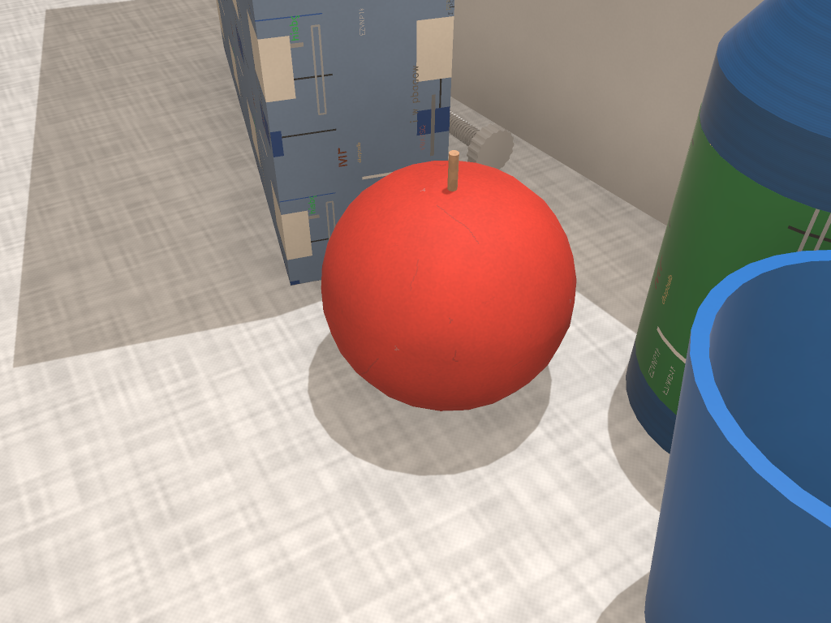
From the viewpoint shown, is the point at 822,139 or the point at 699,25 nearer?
the point at 822,139

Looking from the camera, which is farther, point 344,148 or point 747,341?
point 344,148

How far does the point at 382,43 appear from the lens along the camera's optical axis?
21.6cm

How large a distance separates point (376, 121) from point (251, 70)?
0.05 metres

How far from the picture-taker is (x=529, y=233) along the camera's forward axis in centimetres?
19.2

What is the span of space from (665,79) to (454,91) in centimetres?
11.5

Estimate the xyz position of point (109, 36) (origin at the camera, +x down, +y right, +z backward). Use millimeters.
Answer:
(-140, -156, -403)

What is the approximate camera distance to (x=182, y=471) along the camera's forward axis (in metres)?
0.21

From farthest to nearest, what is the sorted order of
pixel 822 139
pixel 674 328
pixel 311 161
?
pixel 311 161 → pixel 674 328 → pixel 822 139

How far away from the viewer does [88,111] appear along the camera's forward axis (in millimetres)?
348

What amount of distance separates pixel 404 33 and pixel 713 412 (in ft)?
0.47

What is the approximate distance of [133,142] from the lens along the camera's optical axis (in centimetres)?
33.0

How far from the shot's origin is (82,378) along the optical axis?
0.769 ft

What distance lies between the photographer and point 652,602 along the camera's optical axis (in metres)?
0.17

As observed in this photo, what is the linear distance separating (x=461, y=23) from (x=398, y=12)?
130 mm

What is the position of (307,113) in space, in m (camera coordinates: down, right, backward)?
(-0.056, -0.031, -0.224)

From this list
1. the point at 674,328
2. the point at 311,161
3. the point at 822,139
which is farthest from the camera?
the point at 311,161

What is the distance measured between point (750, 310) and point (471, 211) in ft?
0.23

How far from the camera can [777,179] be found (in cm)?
15.4

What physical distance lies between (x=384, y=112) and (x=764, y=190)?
0.369 ft

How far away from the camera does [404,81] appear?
226mm

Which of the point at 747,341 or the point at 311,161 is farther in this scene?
the point at 311,161

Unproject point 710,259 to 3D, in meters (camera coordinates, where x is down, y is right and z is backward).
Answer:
(-0.011, 0.066, -0.177)
